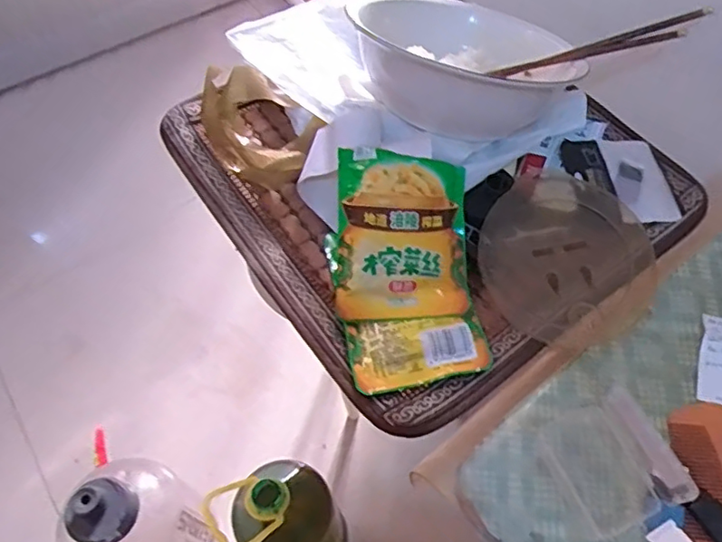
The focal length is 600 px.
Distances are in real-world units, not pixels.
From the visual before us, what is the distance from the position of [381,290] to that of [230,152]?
0.666 ft

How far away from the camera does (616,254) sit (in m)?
0.500

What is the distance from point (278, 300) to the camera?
1.632 feet

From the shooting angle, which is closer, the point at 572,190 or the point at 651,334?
the point at 651,334

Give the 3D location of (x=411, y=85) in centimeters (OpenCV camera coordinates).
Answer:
(4.3, -15.8, 50.9)

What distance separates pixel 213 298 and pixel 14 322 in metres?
0.336

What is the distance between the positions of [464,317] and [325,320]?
112 millimetres

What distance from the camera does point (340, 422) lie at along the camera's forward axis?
936mm

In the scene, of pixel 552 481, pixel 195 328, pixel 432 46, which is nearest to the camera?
pixel 552 481

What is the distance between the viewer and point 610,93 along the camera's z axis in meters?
0.616

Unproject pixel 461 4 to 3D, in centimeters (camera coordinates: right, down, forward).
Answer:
(10.6, -28.1, 62.9)

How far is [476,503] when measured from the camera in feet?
1.363

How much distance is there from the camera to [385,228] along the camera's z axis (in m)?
0.474

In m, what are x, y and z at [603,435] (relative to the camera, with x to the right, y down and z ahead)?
(0.181, 0.123, 0.435)

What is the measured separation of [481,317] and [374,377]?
0.100m

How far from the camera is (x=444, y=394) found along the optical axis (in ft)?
1.467

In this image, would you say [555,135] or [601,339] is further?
[555,135]

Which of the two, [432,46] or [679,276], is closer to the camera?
[679,276]

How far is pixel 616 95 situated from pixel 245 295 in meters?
0.692

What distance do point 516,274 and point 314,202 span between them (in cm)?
18.2

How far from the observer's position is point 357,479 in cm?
90.8

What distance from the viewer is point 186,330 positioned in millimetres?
1080

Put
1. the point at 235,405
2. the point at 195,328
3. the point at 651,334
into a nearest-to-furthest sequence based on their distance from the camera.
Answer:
the point at 651,334 → the point at 235,405 → the point at 195,328
